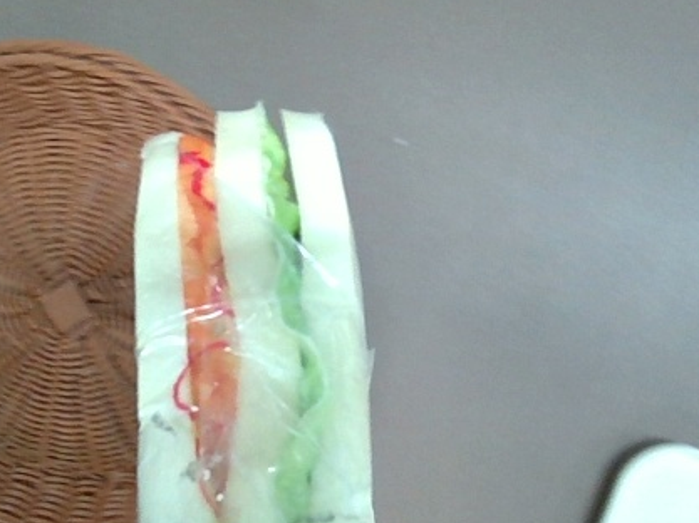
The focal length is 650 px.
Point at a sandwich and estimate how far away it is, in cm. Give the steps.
Position in the image: (252, 386)
Edges: (138, 407), (368, 401)
Size in the image = sqrt((368 - 138)**2 + (407 - 401)**2) = 230 px
Real size ~ 4.0 cm
Distance from the camera = focal length * real size / size in the image = 650 * 4.0 / 230 = 11.3 cm
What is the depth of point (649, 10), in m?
0.365
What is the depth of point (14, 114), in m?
0.379
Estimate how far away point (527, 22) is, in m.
0.371
